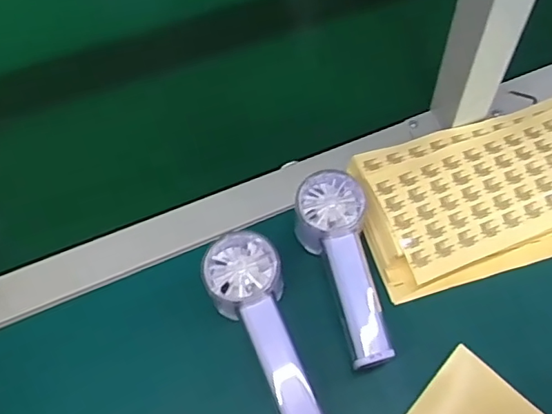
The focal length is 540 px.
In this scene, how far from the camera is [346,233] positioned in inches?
16.46

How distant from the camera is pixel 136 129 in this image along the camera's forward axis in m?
1.088

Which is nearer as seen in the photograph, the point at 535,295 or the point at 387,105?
the point at 535,295

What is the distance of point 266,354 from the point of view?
1.276 feet

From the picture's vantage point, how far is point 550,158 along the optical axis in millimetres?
450

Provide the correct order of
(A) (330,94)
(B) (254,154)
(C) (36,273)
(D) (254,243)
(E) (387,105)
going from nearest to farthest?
(D) (254,243) → (C) (36,273) → (E) (387,105) → (A) (330,94) → (B) (254,154)

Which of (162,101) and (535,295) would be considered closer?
(535,295)

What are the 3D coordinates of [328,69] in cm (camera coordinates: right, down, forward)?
(8.6, -22.7, 87.6)

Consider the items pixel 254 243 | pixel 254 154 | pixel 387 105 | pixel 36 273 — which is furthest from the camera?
pixel 254 154

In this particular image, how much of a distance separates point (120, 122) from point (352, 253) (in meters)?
0.787

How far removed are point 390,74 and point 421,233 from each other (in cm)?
40.7

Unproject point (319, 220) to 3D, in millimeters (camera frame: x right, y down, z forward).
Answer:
(35, 11, 427)

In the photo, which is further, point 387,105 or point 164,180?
point 164,180

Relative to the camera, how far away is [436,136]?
0.486 m

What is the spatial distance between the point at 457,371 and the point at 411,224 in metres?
0.120

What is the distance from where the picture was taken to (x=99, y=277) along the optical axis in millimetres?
505

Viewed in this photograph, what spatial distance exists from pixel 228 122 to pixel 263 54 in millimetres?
156

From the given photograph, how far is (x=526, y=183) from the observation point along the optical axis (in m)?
0.443

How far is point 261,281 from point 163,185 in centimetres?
73.6

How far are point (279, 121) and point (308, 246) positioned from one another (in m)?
0.555

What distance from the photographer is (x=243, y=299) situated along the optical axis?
399 mm

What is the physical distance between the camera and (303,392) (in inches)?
14.79

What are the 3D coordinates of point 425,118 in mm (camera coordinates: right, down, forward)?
(147, -88, 515)
